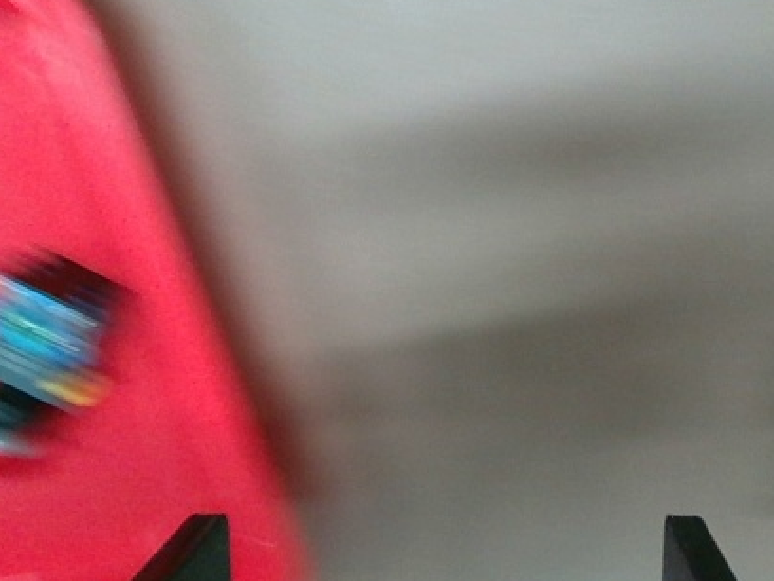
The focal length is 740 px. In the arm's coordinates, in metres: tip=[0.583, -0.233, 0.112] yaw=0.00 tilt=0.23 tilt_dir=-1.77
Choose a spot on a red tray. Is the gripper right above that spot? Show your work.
Red tray: at (16, 150)
Where the gripper would land: (480, 322)
Offset right in the image ≈ -0.165 m
Offset up in the image ≈ 0.069 m
Image right, in the arm's axes = (cos(yaw), sin(yaw)) = (cos(0.00), sin(0.00)) = (1.000, 0.000)
Image up, in the arm's axes = (-sin(yaw), cos(yaw)) = (0.000, 1.000)
Move = offset right · image right + offset up · image up = -0.165 · (1.000, 0.000) + 0.069 · (0.000, 1.000) = (-0.165, 0.069) m
Target = tip + move = (0.583, -0.233) + (-0.165, 0.069) = (0.418, -0.164) m
Length of the move = √((-0.165)² + 0.069²) = 0.179 m
Lined up (within 0.02 m)? 0.179 ≥ 0.02, so no
